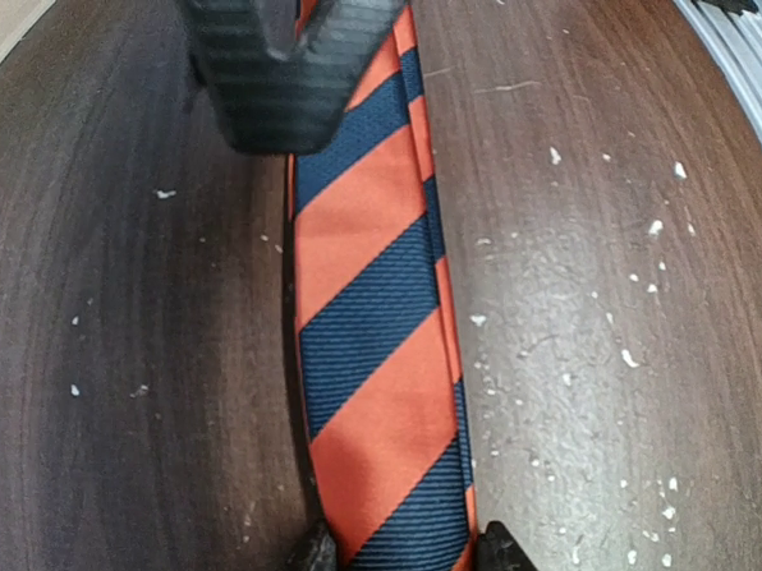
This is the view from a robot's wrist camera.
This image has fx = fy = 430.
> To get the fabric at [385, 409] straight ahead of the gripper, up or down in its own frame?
It's up in the gripper's frame.
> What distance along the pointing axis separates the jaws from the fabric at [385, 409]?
1.4 cm along the approach axis.
